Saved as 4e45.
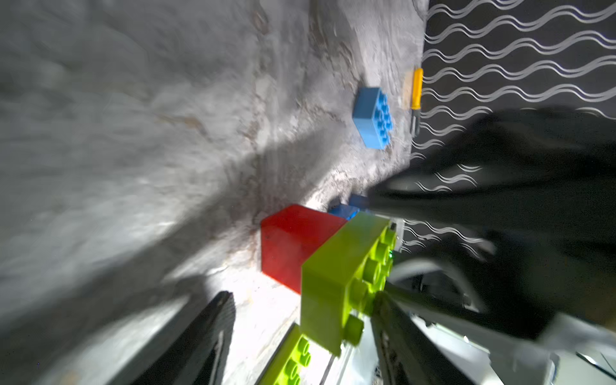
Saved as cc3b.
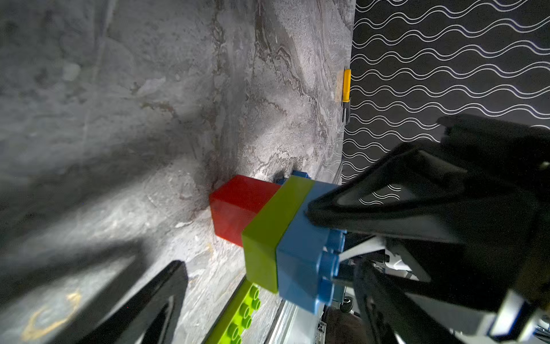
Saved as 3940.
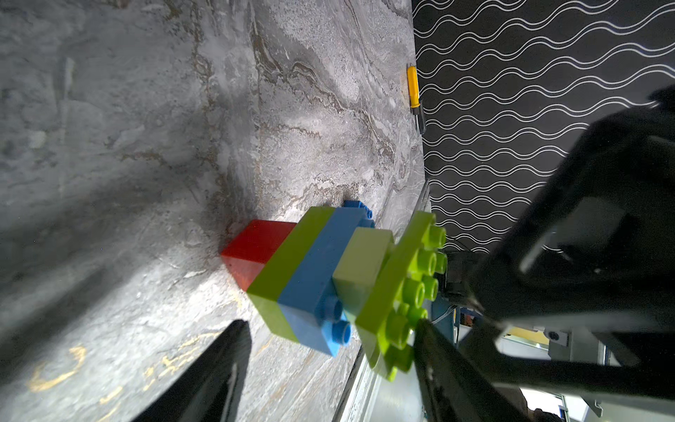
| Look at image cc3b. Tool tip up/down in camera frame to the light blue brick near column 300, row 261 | up |
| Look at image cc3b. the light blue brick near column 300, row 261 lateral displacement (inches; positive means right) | 0.5 |
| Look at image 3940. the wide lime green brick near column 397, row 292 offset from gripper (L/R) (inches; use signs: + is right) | 0.9 |
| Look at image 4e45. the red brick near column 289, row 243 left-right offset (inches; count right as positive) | -0.3 |
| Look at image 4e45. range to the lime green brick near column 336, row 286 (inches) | 3.0 |
